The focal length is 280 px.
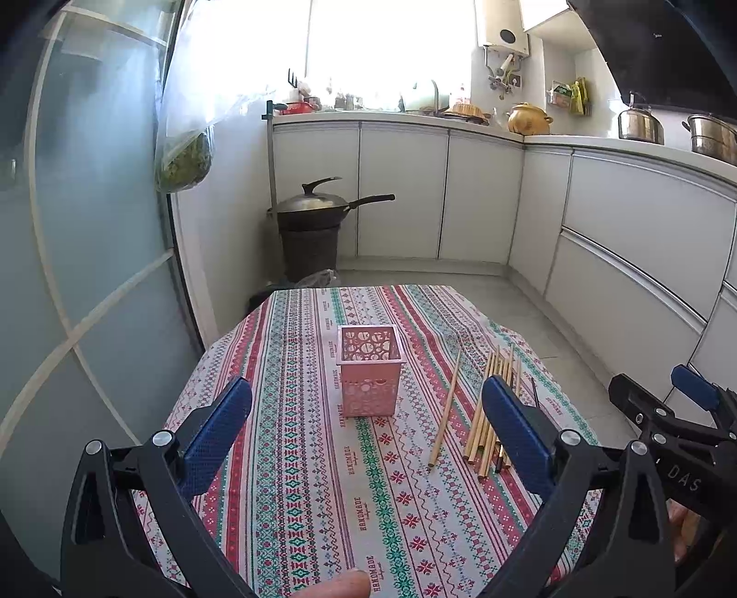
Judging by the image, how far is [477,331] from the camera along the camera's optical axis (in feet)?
1.743

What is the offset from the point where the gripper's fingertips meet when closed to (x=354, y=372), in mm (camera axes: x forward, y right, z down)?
(184, -15, 47)

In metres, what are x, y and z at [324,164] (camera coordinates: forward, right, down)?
(1.178, -0.200, -0.621)

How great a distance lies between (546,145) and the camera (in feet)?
3.037

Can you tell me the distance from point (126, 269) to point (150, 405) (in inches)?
8.03

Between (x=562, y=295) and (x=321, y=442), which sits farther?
(x=562, y=295)

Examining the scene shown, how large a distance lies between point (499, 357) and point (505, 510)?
0.292 m

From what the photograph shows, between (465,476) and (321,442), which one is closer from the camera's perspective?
(465,476)

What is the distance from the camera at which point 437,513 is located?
0.233 meters

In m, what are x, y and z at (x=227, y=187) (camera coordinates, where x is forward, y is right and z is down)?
(0.768, -0.443, -0.358)

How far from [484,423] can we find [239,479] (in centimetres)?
32.0

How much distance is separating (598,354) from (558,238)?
0.502 meters

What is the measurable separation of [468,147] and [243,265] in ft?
3.637

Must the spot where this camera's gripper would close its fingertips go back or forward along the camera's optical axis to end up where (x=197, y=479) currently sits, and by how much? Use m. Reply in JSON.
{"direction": "back", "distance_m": 0.071}

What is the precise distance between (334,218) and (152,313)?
79.8 centimetres

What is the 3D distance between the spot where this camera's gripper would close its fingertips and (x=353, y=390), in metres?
0.212

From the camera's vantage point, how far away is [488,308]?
1163 millimetres

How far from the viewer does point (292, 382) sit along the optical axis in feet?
1.347

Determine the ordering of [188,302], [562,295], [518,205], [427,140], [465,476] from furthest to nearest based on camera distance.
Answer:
[518,205]
[427,140]
[562,295]
[188,302]
[465,476]

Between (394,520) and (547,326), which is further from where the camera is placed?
(547,326)

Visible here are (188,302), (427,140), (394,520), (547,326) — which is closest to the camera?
(394,520)

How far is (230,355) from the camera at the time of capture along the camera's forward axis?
1.491ft

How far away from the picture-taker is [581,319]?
0.828 meters

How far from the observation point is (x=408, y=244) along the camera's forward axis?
1.378 meters

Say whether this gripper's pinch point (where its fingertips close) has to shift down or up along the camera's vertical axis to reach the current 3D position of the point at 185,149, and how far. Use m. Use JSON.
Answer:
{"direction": "up", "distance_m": 0.227}

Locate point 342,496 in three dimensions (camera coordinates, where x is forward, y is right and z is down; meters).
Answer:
(0.254, -0.028, 0.212)

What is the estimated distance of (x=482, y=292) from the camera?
1.302m
